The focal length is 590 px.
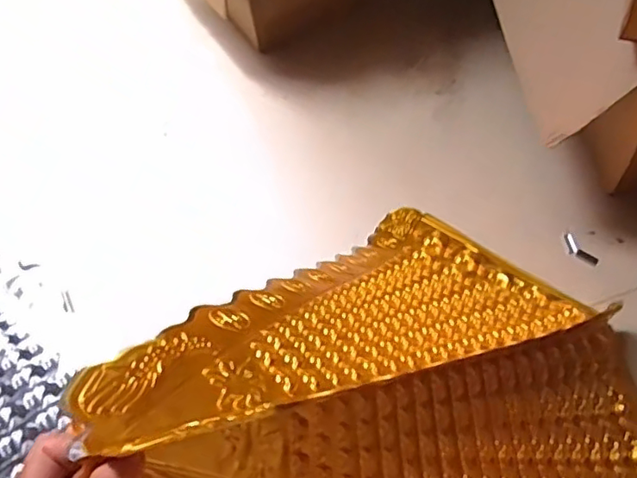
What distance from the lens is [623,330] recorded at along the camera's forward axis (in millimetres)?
819

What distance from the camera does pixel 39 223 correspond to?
1015 mm

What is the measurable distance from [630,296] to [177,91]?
862 mm

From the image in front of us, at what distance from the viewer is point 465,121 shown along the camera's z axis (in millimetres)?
1073

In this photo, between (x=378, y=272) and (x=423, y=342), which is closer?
(x=423, y=342)

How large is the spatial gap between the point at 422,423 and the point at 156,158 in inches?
28.89

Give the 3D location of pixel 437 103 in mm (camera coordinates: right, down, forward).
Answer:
(224, -254, 1105)

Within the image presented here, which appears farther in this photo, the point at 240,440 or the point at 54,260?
the point at 54,260

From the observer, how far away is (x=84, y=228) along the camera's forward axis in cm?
99.7

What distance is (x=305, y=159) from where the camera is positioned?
1.064 meters

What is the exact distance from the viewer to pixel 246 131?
109.3 centimetres

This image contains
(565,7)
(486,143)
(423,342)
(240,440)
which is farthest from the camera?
(486,143)

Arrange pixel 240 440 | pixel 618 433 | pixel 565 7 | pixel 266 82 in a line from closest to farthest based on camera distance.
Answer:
1. pixel 240 440
2. pixel 618 433
3. pixel 565 7
4. pixel 266 82

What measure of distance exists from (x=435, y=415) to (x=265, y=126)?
71.3cm

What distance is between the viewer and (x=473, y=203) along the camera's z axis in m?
0.990

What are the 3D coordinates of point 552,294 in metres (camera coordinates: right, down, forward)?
(0.335, 0.079, 0.826)

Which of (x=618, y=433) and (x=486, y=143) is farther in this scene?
(x=486, y=143)

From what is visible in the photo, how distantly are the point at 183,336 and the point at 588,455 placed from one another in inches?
19.12

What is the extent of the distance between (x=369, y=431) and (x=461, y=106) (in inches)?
30.31

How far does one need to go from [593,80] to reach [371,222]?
403 millimetres

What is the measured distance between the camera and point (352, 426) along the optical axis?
0.460m

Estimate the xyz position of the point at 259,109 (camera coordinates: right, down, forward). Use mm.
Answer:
(-111, -243, 1123)

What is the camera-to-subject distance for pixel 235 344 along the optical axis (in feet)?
1.430
